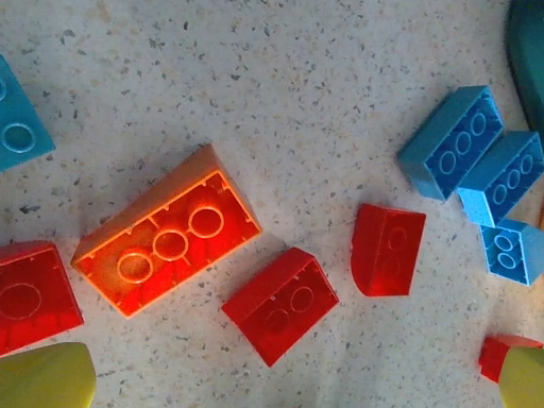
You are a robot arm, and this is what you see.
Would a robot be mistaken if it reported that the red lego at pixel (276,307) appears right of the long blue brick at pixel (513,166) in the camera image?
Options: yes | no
yes
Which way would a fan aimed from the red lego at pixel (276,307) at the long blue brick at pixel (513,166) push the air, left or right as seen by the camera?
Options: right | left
right
